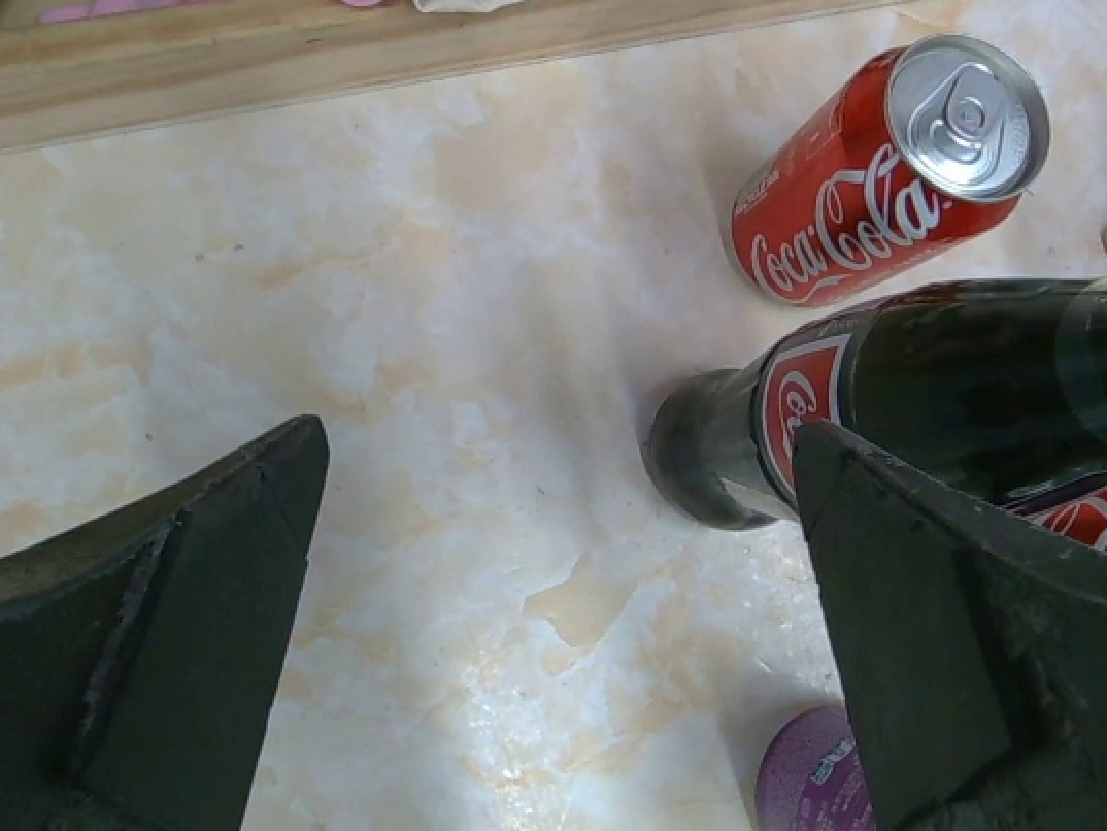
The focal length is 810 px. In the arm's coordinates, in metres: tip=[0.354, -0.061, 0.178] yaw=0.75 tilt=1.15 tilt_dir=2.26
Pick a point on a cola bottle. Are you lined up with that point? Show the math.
Cola bottle: pixel (1027, 392)
Where the gripper would land if it went straight down: (503, 502)
Offset right in the image ~ 0.080 m
Offset up in the image ~ 0.007 m
Image right, in the arm's axes = (cos(yaw), sin(yaw)) = (cos(0.75), sin(0.75)) = (0.732, 0.682)
Image up, in the arm's axes = (-sin(yaw), cos(yaw)) = (-0.682, 0.732)
Move = offset right * image right + offset up * image up = 0.080 * (0.732, 0.682) + 0.007 * (-0.682, 0.732) = (0.054, 0.060) m
Target = tip + move = (0.354, -0.061) + (0.054, 0.060) = (0.408, -0.001) m
Length of the move = sqrt(0.054**2 + 0.060**2) = 0.081 m
Lined up (within 0.02 m)? 0.081 >= 0.02, so no
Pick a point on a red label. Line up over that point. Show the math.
Red label: pixel (802, 376)
Where the gripper would land if it went straight down: (503, 502)
Offset right in the image ~ 0.064 m
Offset up in the image ~ 0.023 m
Image right, in the arm's axes = (cos(yaw), sin(yaw)) = (cos(0.75), sin(0.75)) = (0.732, 0.682)
Image up, in the arm's axes = (-sin(yaw), cos(yaw)) = (-0.682, 0.732)
Move = offset right * image right + offset up * image up = 0.064 * (0.732, 0.682) + 0.023 * (-0.682, 0.732) = (0.031, 0.060) m
Target = tip + move = (0.354, -0.061) + (0.031, 0.060) = (0.385, -0.001) m
Length of the move = sqrt(0.031**2 + 0.060**2) = 0.068 m
Lined up before the move (within 0.02 m)? 0.068 >= 0.02, so no
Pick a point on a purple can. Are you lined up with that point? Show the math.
Purple can: pixel (813, 778)
Where the gripper would land if it went straight down: (503, 502)
Offset right in the image ~ 0.101 m
Offset up in the image ~ -0.090 m
Image right, in the arm's axes = (cos(yaw), sin(yaw)) = (cos(0.75), sin(0.75)) = (0.732, 0.682)
Image up, in the arm's axes = (-sin(yaw), cos(yaw)) = (-0.682, 0.732)
Move = offset right * image right + offset up * image up = 0.101 * (0.732, 0.682) + (-0.090) * (-0.682, 0.732) = (0.135, 0.003) m
Target = tip + move = (0.354, -0.061) + (0.135, 0.003) = (0.489, -0.058) m
Length of the move = sqrt(0.135**2 + 0.003**2) = 0.135 m
Lined up (within 0.02 m)? 0.135 >= 0.02, so no
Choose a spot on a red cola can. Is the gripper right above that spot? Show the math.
Red cola can: pixel (918, 159)
Where the gripper would land if it went straight down: (503, 502)
Offset right in the image ~ 0.111 m
Offset up in the image ~ 0.091 m
Image right, in the arm's axes = (cos(yaw), sin(yaw)) = (cos(0.75), sin(0.75)) = (0.732, 0.682)
Image up, in the arm's axes = (-sin(yaw), cos(yaw)) = (-0.682, 0.732)
Move = offset right * image right + offset up * image up = 0.111 * (0.732, 0.682) + 0.091 * (-0.682, 0.732) = (0.019, 0.142) m
Target = tip + move = (0.354, -0.061) + (0.019, 0.142) = (0.373, 0.081) m
Length of the move = sqrt(0.019**2 + 0.142**2) = 0.143 m
Lined up (within 0.02 m)? 0.143 >= 0.02, so no
